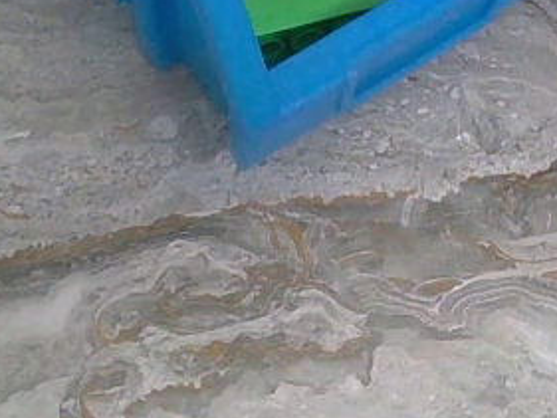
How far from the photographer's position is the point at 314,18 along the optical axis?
0.271m

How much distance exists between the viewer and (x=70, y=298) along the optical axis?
26.8 centimetres

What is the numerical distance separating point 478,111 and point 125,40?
0.141 meters

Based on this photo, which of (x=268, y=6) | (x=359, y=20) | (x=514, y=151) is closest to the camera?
(x=359, y=20)

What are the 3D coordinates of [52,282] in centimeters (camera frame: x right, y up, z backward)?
(-7.8, -2.5, -26.9)

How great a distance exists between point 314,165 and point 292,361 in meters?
0.072

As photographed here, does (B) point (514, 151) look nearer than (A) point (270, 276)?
No

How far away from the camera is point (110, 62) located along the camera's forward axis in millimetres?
299

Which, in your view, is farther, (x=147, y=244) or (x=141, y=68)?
(x=141, y=68)

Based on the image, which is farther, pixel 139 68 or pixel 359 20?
pixel 139 68

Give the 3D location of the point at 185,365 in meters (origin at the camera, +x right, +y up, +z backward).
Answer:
(-0.031, -0.052, -0.264)

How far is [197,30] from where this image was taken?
0.811ft

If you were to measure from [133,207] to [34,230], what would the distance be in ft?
0.117

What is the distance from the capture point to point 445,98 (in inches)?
11.98

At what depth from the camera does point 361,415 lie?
0.861 feet

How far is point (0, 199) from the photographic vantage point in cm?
27.7

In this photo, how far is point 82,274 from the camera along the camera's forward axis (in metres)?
0.271

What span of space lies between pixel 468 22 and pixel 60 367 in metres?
0.188

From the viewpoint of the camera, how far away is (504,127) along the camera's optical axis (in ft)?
0.990

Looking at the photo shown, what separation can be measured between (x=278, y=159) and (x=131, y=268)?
67 mm

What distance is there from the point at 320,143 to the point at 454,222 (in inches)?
2.25

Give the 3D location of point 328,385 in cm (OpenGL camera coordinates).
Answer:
(1.6, -5.8, -26.5)

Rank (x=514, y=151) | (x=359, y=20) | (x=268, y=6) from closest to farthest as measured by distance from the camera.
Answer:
(x=359, y=20) < (x=268, y=6) < (x=514, y=151)
